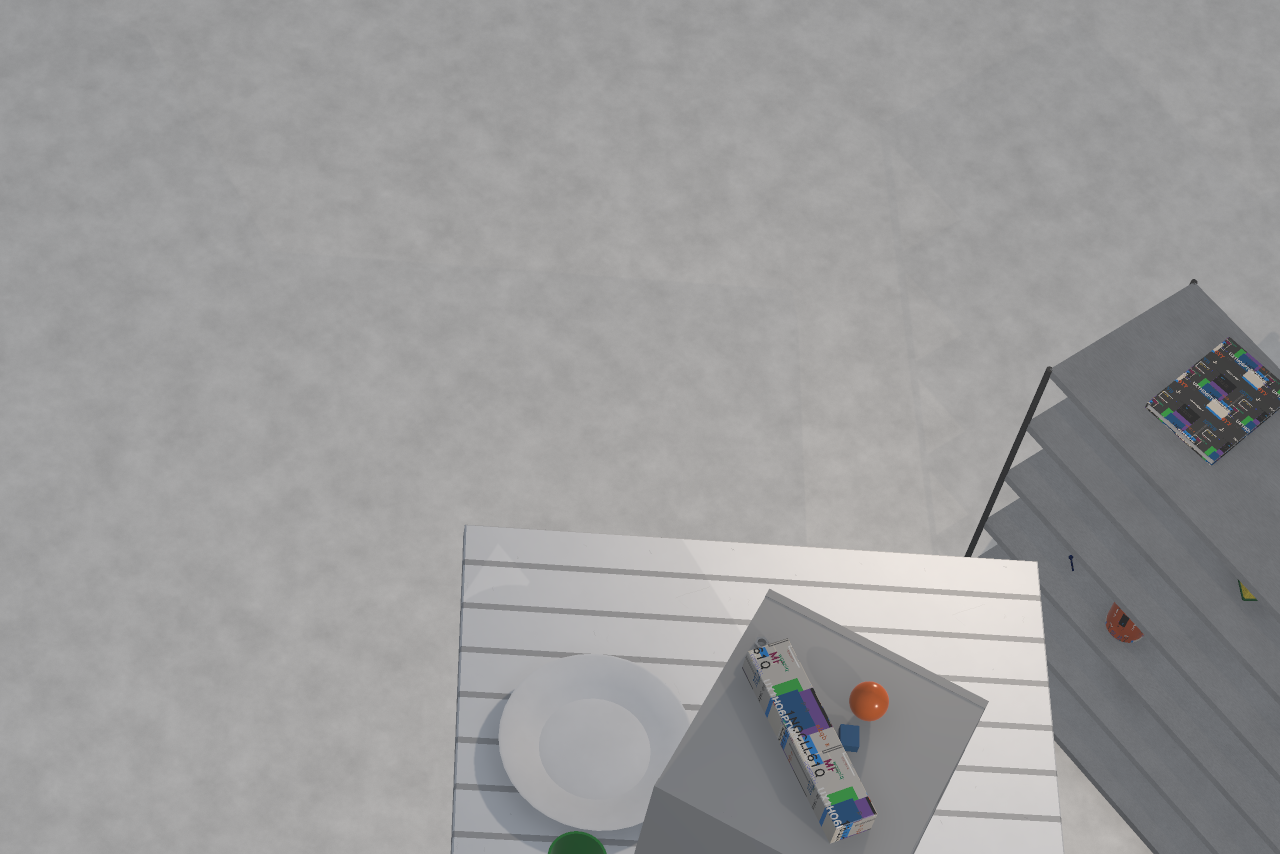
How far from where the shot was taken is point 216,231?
4569 mm

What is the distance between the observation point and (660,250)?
15.295 ft

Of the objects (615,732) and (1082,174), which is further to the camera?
(1082,174)

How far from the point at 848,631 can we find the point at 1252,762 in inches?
51.54

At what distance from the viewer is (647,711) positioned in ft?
10.692

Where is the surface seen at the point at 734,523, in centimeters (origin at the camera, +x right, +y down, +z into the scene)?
(14.8, 15.2, 438.5)

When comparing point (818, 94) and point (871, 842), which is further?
point (818, 94)

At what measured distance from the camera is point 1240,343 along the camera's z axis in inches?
151.58

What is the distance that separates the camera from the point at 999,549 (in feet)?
13.928

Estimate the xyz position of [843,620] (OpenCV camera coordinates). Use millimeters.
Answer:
(246, 234, 3371)

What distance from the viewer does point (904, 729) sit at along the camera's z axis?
278.8 centimetres

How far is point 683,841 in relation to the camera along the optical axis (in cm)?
277.6

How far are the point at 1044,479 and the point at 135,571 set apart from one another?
136.2 centimetres

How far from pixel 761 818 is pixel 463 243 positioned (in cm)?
206.5

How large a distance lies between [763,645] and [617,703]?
480 mm

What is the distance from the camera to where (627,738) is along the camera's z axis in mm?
3242

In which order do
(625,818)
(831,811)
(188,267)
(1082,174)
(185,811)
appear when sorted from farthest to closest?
(1082,174) > (188,267) > (185,811) > (625,818) > (831,811)
